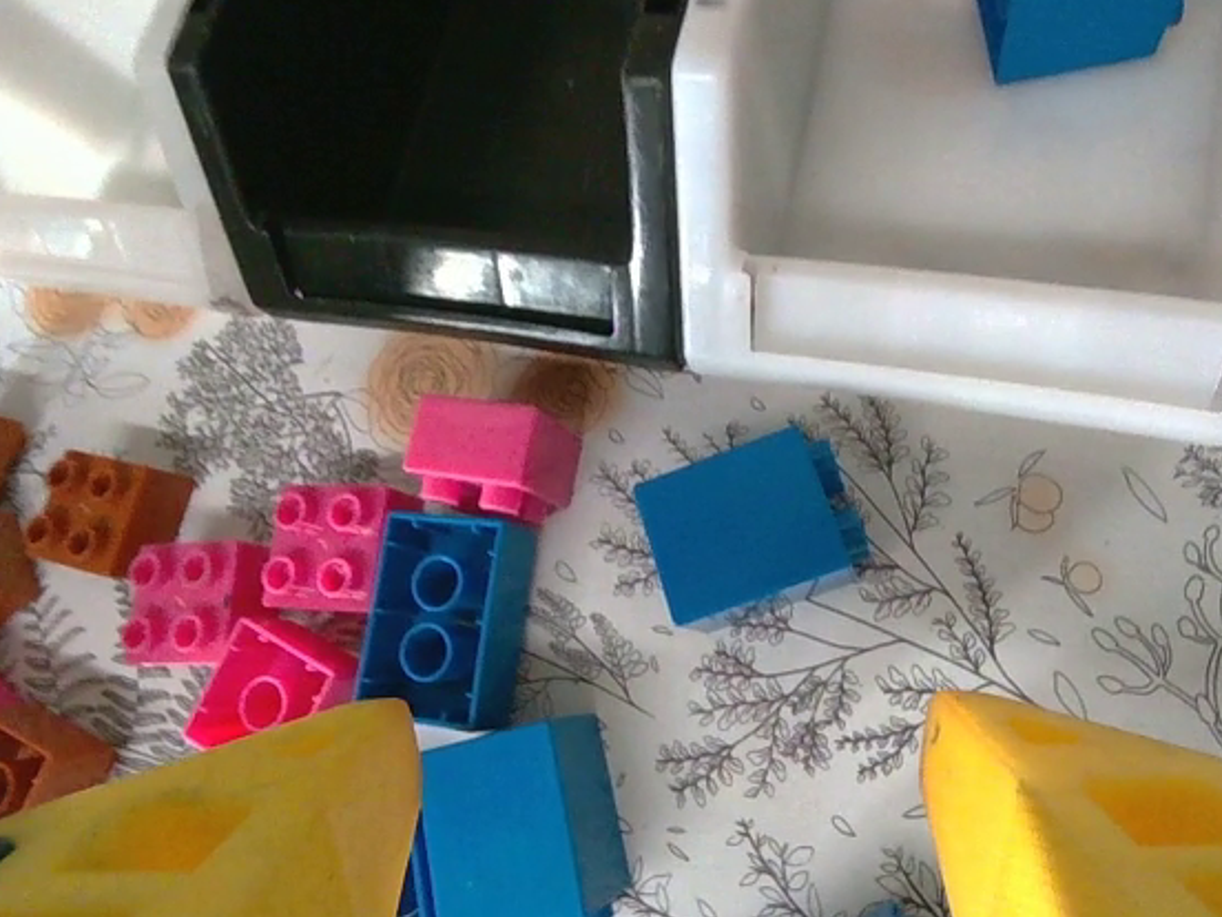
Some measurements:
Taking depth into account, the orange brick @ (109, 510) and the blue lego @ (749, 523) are seven inches apart.
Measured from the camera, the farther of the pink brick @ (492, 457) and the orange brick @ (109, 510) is the orange brick.
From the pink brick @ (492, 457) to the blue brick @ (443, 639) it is two inches.
